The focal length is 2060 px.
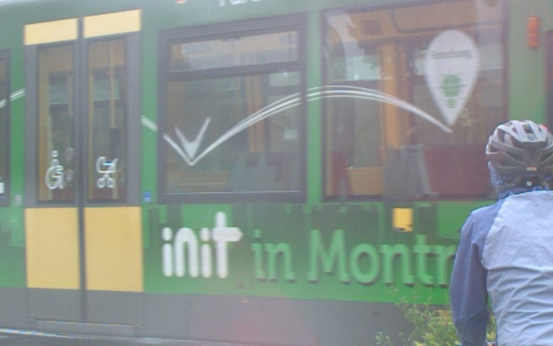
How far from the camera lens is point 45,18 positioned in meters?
16.4

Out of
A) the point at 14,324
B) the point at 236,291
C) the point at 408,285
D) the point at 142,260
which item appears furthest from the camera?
the point at 14,324

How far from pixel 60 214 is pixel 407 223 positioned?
13.1 ft

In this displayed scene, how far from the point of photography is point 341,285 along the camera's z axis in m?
13.6

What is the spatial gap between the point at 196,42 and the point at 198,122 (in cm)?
58

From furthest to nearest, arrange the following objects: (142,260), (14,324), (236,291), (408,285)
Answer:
(14,324) > (142,260) > (236,291) > (408,285)

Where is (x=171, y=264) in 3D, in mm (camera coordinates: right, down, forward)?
(-768, 664, 15007)

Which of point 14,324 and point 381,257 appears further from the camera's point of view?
point 14,324

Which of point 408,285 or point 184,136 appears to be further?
point 184,136

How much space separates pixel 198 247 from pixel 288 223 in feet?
3.37

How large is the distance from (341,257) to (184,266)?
177 centimetres

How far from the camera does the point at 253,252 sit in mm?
14364

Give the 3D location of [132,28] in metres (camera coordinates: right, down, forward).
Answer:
(-1.09, -1.09, 15.53)

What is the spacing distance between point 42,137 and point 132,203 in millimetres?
1580

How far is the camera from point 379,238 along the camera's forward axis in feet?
43.9

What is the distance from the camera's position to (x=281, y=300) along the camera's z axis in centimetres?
1412

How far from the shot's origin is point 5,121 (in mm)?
16777

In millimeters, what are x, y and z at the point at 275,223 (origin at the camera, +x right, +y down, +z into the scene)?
(-8, 345, 14199)

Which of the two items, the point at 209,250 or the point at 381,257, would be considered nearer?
the point at 381,257

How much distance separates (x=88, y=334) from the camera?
1577 cm

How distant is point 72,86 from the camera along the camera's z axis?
16.6m

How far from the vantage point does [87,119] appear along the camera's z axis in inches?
628

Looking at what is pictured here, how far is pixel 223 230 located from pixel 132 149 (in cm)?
127
